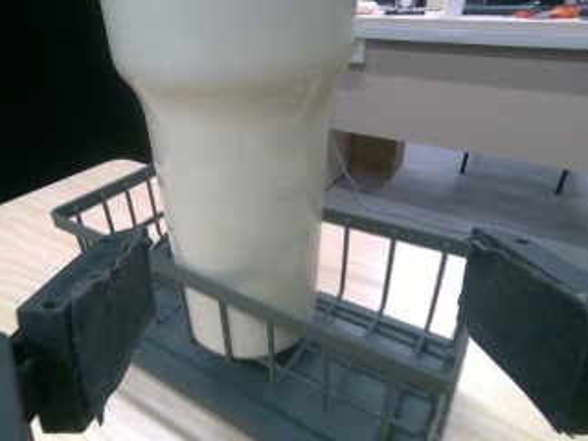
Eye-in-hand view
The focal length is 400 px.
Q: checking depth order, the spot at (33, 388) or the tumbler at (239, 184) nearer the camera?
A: spot at (33, 388)
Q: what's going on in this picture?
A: a robot gripper's two dark jaws are open around a big cream tumbler that stands in a dark wire basket on a light wooden table.
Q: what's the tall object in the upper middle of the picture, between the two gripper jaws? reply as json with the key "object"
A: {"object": "tumbler"}
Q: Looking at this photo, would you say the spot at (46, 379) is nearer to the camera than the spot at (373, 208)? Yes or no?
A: Yes.
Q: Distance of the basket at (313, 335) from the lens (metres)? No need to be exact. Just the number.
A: 0.16
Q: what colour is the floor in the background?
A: the floor is grey.
